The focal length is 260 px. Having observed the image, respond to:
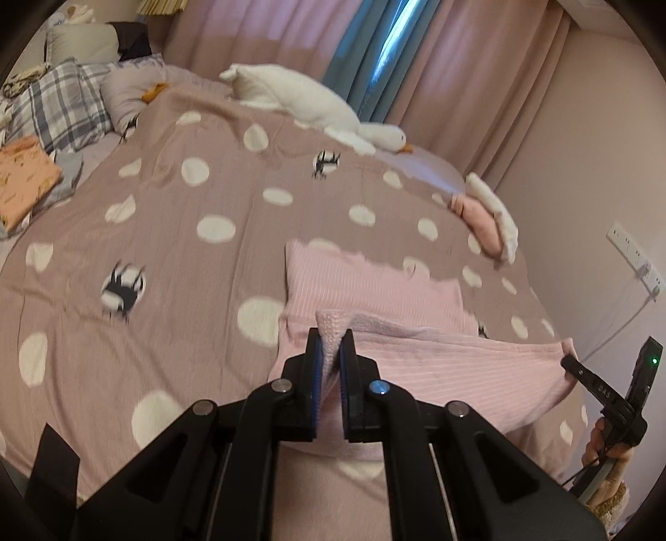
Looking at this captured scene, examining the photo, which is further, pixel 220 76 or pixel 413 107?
pixel 413 107

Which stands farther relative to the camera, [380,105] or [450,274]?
[380,105]

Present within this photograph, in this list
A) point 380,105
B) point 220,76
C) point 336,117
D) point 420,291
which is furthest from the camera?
point 380,105

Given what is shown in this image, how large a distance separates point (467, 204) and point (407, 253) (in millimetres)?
318

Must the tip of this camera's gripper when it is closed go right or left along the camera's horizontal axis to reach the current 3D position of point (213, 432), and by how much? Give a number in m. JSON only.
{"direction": "left", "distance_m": 0.034}

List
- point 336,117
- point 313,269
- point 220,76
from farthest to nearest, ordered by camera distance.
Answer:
point 336,117 → point 220,76 → point 313,269

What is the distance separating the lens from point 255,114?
1.773 feet

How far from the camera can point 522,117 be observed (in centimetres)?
109.0

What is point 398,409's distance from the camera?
6.7 centimetres

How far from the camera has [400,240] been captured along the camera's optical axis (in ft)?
1.917

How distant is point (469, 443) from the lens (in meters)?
0.049

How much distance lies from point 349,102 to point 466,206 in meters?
0.911

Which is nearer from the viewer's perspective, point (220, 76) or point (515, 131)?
point (220, 76)

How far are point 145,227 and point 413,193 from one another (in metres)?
0.678

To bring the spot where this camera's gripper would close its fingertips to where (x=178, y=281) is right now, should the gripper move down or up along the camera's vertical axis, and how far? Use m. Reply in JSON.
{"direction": "up", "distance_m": 0.024}

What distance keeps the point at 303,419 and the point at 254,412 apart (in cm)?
1.4

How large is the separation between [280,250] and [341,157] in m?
0.386

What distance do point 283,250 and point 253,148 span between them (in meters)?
0.318

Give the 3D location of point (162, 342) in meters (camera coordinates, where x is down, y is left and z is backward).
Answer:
(0.076, 0.186, -0.225)

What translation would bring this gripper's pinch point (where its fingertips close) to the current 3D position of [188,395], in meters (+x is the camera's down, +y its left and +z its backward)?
(0.084, 0.141, -0.067)

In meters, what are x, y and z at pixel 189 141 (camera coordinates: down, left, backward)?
(-0.295, 0.325, -0.453)

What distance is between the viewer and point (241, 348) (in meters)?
0.262

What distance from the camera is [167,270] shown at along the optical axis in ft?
0.966

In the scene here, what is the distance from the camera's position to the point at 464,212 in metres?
0.696

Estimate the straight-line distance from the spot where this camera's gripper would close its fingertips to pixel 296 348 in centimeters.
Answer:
16.9

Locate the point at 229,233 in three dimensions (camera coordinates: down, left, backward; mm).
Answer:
(-65, 174, -395)

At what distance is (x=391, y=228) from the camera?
0.605 metres
